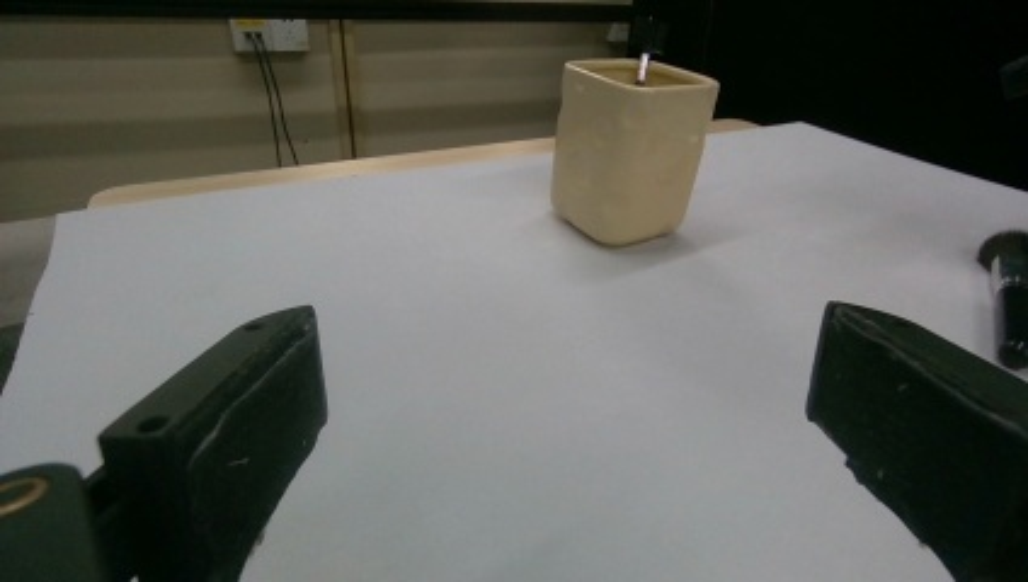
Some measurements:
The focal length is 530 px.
The real-world width of the cup is close to 96 millimetres.
